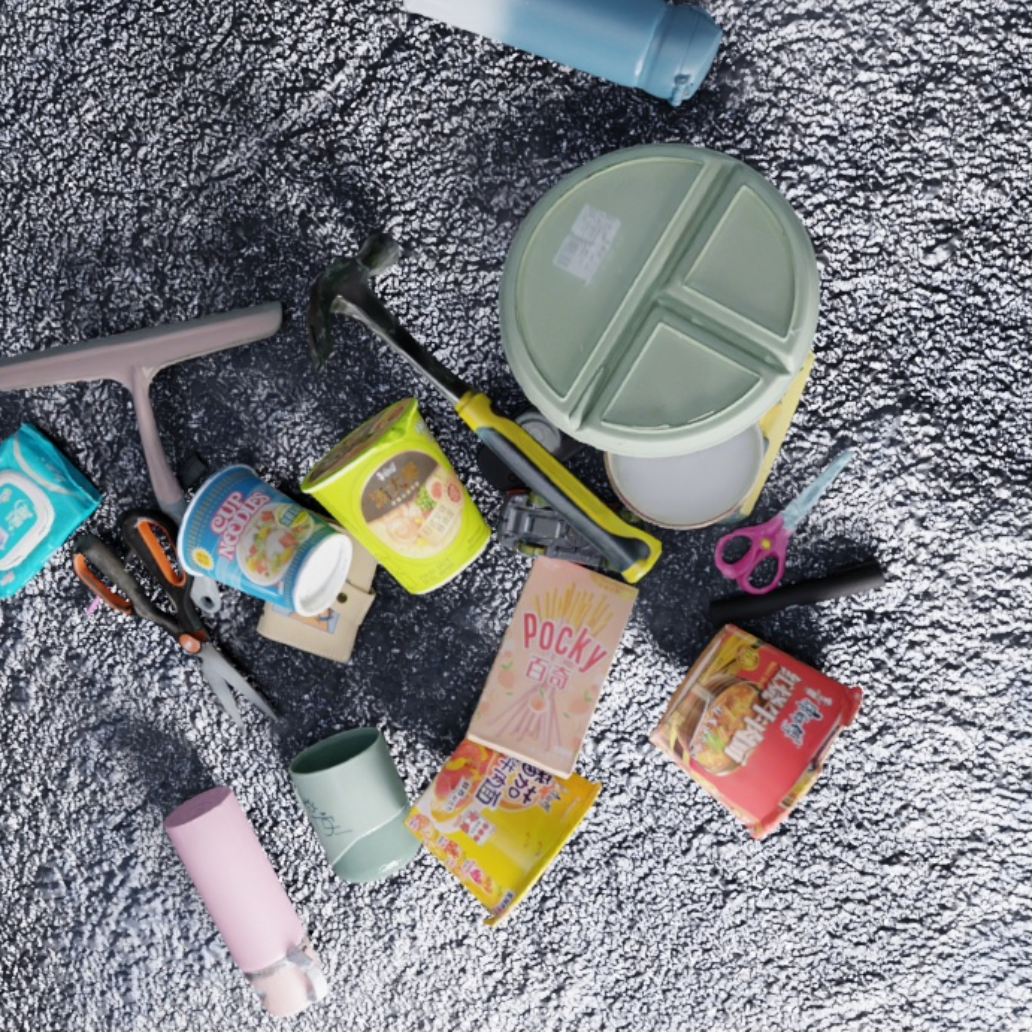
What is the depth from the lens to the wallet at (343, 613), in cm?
112.5
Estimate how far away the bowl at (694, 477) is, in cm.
101.2
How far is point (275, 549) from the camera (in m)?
1.017
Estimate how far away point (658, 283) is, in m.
0.967
